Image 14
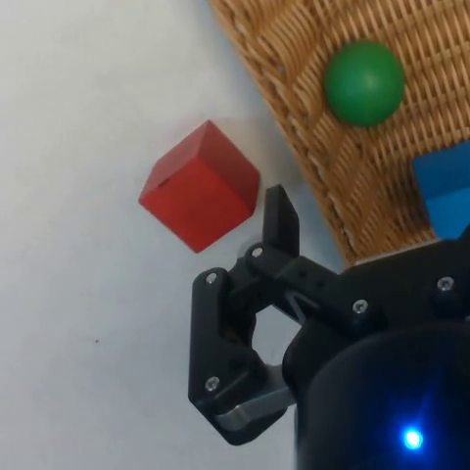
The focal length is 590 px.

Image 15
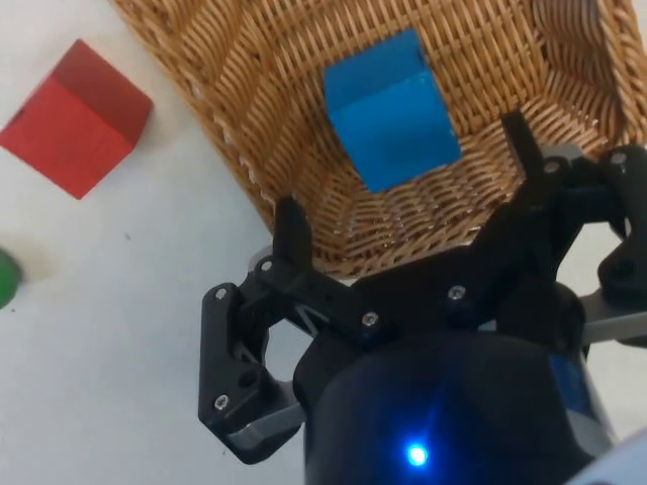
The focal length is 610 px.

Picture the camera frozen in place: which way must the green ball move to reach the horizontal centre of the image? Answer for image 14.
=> left
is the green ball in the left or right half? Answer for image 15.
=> left
